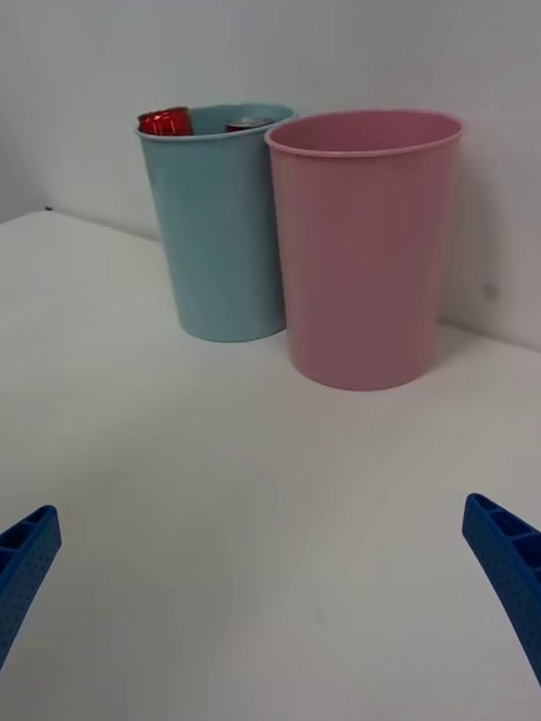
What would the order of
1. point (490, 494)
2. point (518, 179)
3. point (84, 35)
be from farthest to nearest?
point (84, 35), point (518, 179), point (490, 494)

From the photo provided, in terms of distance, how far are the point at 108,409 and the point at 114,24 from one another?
1.781 feet

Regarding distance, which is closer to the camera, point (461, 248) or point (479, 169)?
point (479, 169)

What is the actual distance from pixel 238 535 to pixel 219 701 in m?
0.11

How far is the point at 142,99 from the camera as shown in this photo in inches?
29.80

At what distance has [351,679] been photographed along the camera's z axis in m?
0.30

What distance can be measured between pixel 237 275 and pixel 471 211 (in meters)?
0.24

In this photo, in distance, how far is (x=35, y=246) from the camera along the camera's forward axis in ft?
2.97

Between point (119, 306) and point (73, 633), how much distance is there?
447 mm

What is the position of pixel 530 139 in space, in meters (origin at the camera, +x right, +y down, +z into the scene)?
(0.224, -0.191, 0.468)

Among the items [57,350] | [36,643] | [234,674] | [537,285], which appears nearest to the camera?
[234,674]

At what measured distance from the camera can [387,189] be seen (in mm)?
405

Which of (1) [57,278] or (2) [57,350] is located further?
(1) [57,278]

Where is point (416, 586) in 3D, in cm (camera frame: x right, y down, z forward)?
(9.4, 14.6, 34.8)

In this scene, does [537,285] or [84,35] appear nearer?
[537,285]

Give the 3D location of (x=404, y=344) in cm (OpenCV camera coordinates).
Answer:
(12.1, -1.4, 49.6)

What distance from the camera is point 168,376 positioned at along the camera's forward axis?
562 millimetres

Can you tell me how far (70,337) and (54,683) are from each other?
0.41 m

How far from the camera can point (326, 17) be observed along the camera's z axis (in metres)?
0.53

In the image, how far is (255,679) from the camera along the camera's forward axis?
308 mm

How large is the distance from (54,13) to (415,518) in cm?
85.9

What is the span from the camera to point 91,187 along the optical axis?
3.122 ft

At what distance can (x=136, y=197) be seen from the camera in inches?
34.52
